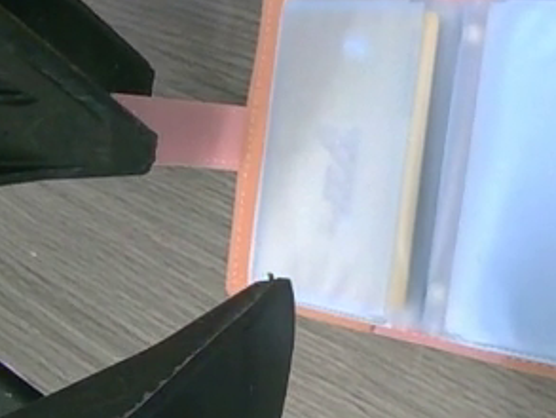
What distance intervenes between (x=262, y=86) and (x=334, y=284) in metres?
0.070

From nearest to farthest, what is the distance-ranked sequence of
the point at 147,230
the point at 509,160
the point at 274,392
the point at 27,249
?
the point at 274,392, the point at 509,160, the point at 147,230, the point at 27,249

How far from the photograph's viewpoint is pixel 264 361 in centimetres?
13.6

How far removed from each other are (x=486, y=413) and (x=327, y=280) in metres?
0.061

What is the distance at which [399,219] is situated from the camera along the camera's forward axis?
233 mm

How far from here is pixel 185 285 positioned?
0.973 ft

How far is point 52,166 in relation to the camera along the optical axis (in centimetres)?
23.9

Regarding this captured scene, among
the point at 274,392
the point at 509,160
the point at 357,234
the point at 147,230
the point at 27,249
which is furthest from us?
the point at 27,249

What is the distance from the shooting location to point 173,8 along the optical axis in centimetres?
30.6

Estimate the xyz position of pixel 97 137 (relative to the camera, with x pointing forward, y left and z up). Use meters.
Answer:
(0.236, 0.046, 0.019)

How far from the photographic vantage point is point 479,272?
0.714ft

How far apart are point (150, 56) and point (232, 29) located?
0.039m

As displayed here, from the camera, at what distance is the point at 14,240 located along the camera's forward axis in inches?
14.06

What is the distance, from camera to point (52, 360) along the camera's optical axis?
0.339 meters

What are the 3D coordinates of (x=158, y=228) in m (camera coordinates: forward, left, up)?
(0.306, 0.040, -0.007)

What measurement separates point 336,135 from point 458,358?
0.075 metres

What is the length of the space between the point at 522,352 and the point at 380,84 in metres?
0.087

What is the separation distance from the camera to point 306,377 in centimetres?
26.2

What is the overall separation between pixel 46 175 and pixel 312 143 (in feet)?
0.240

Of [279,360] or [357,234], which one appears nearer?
[279,360]

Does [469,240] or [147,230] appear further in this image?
[147,230]

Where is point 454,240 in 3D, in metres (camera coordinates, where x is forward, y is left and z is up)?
(0.223, -0.049, -0.009)
